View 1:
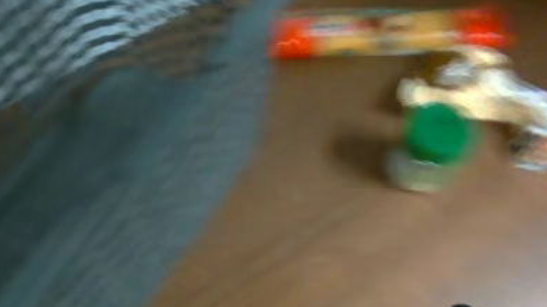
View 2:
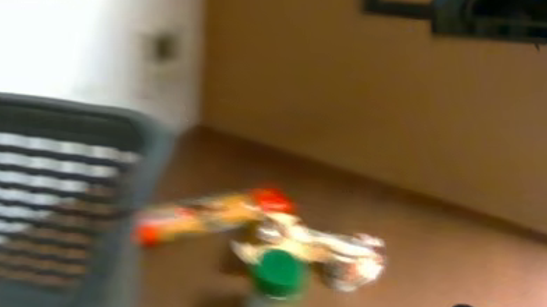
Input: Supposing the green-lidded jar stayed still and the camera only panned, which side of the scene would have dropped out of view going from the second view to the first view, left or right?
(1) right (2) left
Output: 1
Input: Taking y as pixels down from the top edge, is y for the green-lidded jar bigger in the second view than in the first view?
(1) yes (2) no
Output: 1
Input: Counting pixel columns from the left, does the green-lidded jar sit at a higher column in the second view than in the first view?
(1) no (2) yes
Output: 1
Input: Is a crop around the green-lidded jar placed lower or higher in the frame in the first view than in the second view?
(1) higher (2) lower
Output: 1
